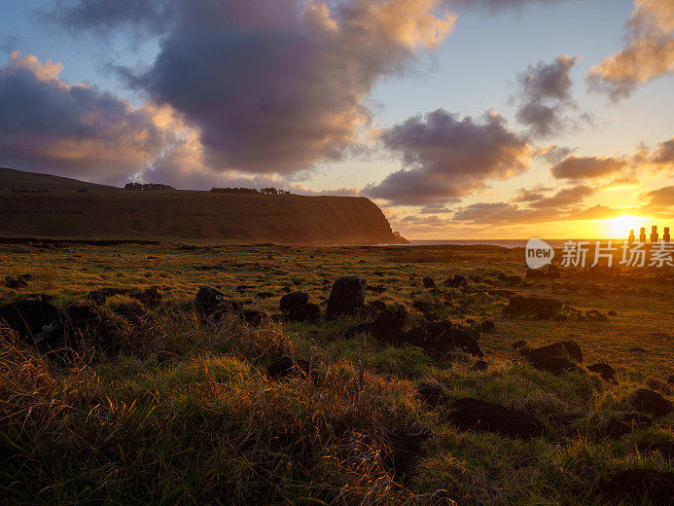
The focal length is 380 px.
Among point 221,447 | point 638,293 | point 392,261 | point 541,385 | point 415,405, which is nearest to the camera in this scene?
point 221,447

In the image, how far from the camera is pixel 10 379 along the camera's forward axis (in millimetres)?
4433

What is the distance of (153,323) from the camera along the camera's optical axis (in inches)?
351

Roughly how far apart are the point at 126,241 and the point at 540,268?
197ft

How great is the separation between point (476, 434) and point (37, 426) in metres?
5.34

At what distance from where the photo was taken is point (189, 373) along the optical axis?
5.73 metres

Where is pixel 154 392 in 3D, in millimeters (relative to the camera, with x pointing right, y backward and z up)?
(-2402, -5075, -1845)

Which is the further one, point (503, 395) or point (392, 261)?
point (392, 261)

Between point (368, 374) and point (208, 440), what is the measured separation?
9.34 feet

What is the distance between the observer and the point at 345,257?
49.1 metres

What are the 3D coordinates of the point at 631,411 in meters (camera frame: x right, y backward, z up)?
(4.88, -6.04, -2.62)

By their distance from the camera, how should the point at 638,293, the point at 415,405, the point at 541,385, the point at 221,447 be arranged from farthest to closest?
the point at 638,293
the point at 541,385
the point at 415,405
the point at 221,447

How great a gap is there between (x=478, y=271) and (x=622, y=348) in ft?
66.6

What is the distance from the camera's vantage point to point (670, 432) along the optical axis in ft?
17.1

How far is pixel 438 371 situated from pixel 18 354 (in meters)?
7.78

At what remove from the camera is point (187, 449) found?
393 centimetres

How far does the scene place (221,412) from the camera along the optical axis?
4.31 m

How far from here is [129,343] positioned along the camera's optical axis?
26.7 feet

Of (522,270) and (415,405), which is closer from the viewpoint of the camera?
(415,405)

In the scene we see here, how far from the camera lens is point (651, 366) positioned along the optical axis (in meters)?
8.91

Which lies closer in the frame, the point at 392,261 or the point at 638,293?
the point at 638,293

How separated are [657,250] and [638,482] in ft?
166

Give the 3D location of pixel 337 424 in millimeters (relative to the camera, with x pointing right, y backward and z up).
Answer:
(18, -4501, -2053)
